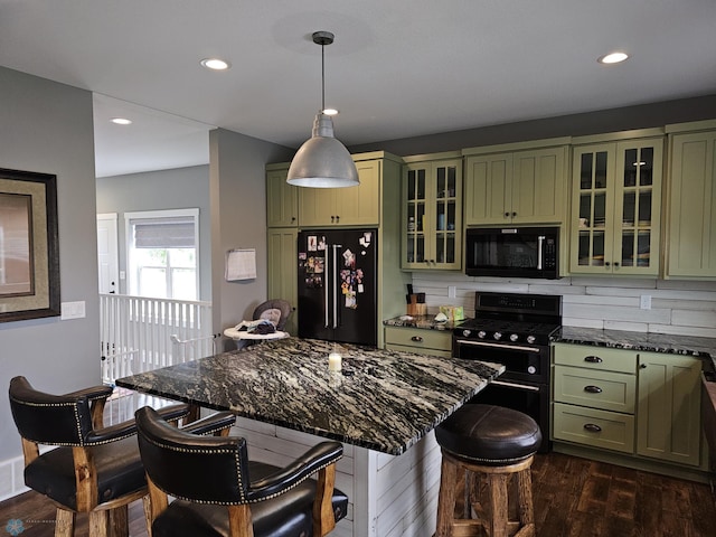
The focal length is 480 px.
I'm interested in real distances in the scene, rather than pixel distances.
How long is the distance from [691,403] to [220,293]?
11.8ft

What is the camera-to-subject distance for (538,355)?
348cm

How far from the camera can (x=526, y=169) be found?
3.75 m

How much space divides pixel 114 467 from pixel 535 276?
3078 millimetres

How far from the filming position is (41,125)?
10.0 ft

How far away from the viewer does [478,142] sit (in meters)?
4.26

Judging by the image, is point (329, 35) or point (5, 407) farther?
point (5, 407)

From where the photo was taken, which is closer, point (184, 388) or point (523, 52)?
point (184, 388)

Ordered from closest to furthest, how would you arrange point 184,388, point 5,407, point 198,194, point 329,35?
point 184,388
point 329,35
point 5,407
point 198,194

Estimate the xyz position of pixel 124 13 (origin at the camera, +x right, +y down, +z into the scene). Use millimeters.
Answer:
(-1075, -1172, 2221)

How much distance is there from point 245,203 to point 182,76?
161cm

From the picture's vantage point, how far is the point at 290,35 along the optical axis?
7.98 ft

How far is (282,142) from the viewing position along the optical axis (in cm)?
479

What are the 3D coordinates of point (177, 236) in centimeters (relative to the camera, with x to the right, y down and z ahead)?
(-245, -43, 654)

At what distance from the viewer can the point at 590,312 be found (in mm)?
3869

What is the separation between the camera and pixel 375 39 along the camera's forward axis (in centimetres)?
248

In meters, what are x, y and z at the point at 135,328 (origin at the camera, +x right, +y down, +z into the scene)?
(-2.35, 0.63, 5.11)

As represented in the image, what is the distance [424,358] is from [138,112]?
9.60ft

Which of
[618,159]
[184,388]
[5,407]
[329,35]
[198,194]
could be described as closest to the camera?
[184,388]

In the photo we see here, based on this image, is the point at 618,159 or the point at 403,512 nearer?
the point at 403,512

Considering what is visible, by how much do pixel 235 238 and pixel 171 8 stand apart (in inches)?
96.0

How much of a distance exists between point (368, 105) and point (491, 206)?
1.27 meters

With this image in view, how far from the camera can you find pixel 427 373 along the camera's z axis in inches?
91.2
